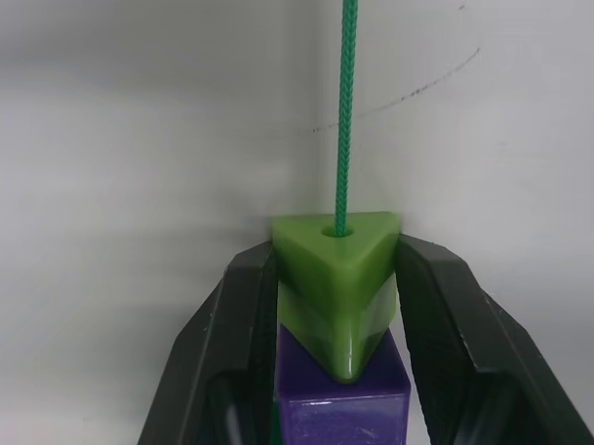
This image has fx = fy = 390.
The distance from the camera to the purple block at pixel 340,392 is 8.6cm.
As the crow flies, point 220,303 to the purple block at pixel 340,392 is 3.8cm.
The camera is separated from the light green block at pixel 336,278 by 7.8cm.
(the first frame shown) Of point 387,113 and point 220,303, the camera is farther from point 387,113.
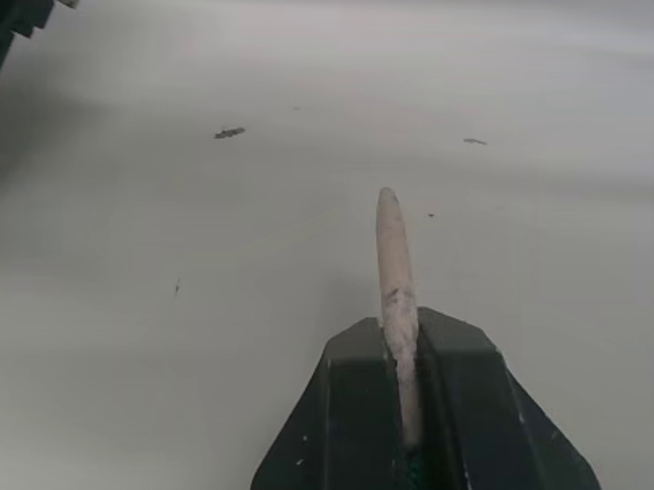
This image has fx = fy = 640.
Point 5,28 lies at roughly 12.6cm from the camera.
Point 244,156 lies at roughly 15.5cm from the camera.
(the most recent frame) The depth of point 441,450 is 6.5cm.
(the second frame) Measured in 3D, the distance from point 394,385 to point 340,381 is 0.6cm.
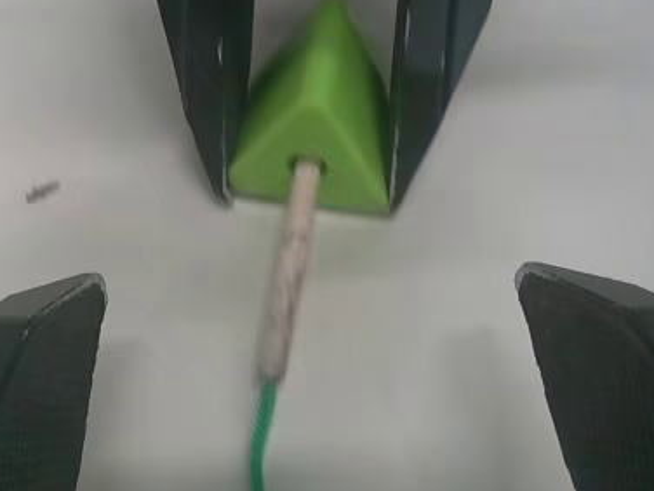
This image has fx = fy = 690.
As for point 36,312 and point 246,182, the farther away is point 246,182.
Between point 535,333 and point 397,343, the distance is 2.7cm.
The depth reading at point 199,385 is 11.3cm.
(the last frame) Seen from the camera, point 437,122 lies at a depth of 12.2cm.
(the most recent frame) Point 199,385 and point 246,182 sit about 3.9cm from each other.
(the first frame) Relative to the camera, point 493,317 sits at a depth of 6.3cm.
